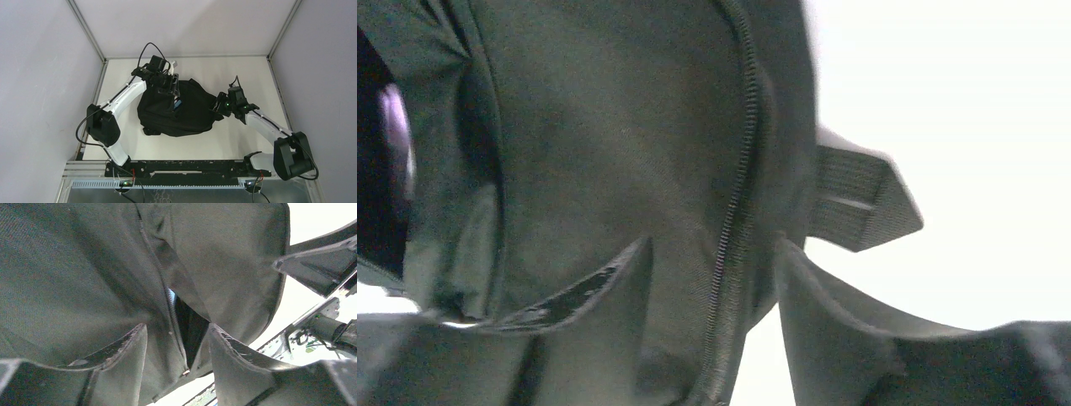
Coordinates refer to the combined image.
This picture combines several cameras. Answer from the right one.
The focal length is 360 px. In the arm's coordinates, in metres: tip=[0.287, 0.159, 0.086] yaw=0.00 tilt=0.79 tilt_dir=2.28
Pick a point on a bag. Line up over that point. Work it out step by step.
Bag: pixel (610, 127)
Spot straight below the gripper: (750, 220)
Offset right in the picture ≈ -0.086 m
Offset up in the picture ≈ 0.039 m
Picture right, in the arm's axes = (cos(yaw), sin(yaw)) = (cos(0.00), sin(0.00)) = (1.000, 0.000)
Picture up, in the arm's axes = (-sin(yaw), cos(yaw)) = (0.000, 1.000)
Move = offset right × picture right + offset up × picture up = -0.086 × (1.000, 0.000) + 0.039 × (0.000, 1.000) = (-0.086, 0.039) m
New position = tip + move = (0.287, 0.159) + (-0.086, 0.039) = (0.201, 0.198) m
Length of the move = √((-0.086)² + 0.039²) = 0.094 m
Lined up before moving (within 0.02 m)? 0.094 ≥ 0.02, so no
